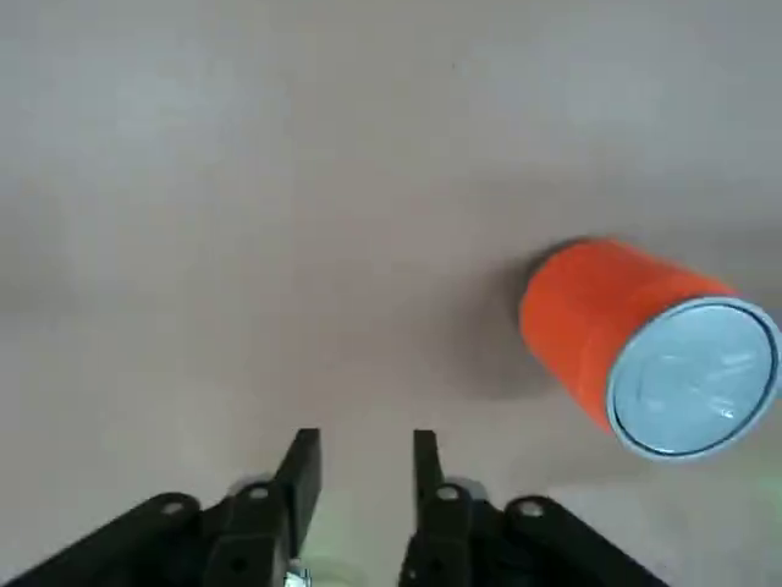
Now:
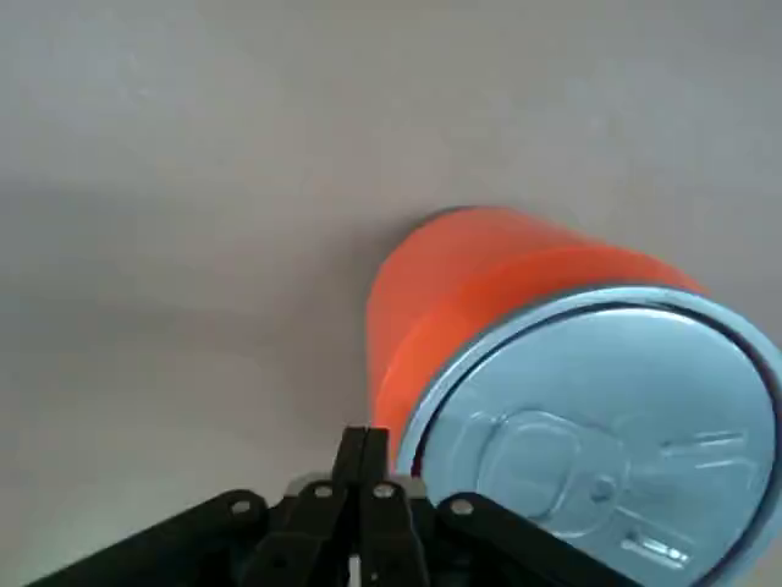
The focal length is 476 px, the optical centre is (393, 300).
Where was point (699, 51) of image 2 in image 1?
[705, 123]
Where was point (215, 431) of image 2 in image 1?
[427, 398]
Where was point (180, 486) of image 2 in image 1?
[406, 436]
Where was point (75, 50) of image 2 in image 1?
[338, 188]
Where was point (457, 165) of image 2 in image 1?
[564, 215]
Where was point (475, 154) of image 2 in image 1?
[575, 206]
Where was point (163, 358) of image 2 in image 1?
[394, 359]
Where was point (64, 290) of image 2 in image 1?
[334, 327]
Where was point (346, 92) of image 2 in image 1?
[495, 184]
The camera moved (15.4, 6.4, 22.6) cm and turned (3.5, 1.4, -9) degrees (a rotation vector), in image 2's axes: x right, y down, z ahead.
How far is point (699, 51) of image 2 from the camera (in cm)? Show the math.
Same point in image 1: (705, 123)
Lens distortion: small
With the camera's turn undone = (705, 123) rotated by (-3.5, -1.4, 9) degrees = (704, 206)
Shift in y = 206 − 51 = 155 px
Pixels from centre = 206 − 300 = -94 px
Depth = (focal length × move down − pixels from centre × move ahead) ÷ shift = (476 × 6.4 − (-94) × 22.6) ÷ 155 = (3046.4 − (-2124.4)) ÷ 155 = 5170.8 ÷ 155 = 33.4 cm
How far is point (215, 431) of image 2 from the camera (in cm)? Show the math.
Same point in image 1: (427, 398)
Lens distortion: small
With the camera's turn undone = (427, 398) rotated by (-3.5, -1.4, 9) degrees = (398, 432)
Shift in x = 398 − 215 = 183 px
Pixels from centre = 398 − 393 = 5 px
Depth = (focal length × move right − pixels from centre × move ahead) ÷ shift = (476 × 15.4 − 5 × 22.6) ÷ 183 = (7330.4 − 113) ÷ 183 = 7217.4 ÷ 183 = 39.4 cm
